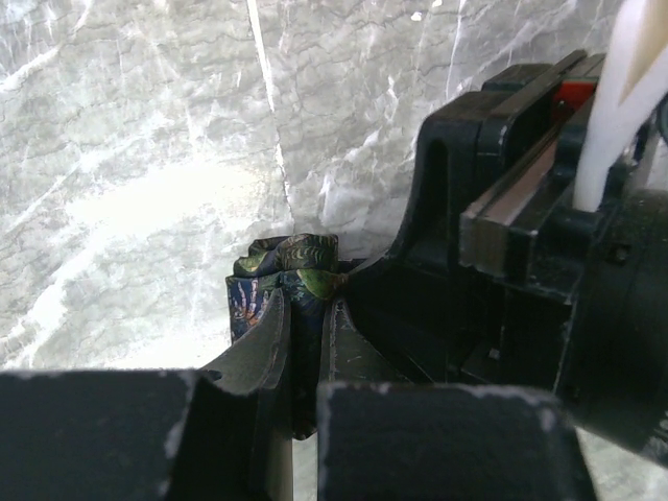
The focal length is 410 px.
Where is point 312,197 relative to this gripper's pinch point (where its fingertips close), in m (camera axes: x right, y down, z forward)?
(-0.003, -0.042, 0.033)

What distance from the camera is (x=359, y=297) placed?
14.3cm

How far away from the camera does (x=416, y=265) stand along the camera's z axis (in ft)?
0.34

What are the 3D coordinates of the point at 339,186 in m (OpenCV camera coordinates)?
(0.003, -0.030, 0.183)

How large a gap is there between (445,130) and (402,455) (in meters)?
0.06

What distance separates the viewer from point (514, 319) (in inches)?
2.77

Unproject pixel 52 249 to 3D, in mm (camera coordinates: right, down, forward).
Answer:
(-123, -1, 178)

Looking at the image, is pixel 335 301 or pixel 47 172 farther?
pixel 47 172

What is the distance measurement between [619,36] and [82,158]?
0.623 feet

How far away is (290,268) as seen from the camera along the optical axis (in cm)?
13.3

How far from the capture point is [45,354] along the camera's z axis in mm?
183

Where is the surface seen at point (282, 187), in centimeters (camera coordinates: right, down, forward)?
(-2.2, -2.9, 18.1)

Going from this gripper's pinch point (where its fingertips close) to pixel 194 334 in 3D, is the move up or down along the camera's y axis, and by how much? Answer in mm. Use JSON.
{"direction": "down", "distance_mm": 20}

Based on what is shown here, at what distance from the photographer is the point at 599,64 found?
0.09 metres

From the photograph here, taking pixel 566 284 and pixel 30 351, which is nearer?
pixel 566 284

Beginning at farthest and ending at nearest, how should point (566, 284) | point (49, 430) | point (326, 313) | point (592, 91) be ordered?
point (326, 313)
point (592, 91)
point (566, 284)
point (49, 430)

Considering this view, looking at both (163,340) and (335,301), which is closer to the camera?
(335,301)

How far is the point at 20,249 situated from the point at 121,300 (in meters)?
0.05

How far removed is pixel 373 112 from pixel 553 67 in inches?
3.82

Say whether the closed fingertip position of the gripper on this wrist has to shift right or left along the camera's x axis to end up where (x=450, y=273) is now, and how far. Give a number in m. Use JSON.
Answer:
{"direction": "right", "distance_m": 0.032}

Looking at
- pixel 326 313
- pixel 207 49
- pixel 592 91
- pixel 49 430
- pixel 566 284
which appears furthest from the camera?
pixel 207 49

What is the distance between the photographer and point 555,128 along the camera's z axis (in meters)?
0.08

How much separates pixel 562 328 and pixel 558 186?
2.2 cm

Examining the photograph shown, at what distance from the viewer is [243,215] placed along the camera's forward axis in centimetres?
18.2

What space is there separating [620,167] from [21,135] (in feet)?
0.69

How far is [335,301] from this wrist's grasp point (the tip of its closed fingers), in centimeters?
2.0

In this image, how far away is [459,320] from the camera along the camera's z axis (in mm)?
94
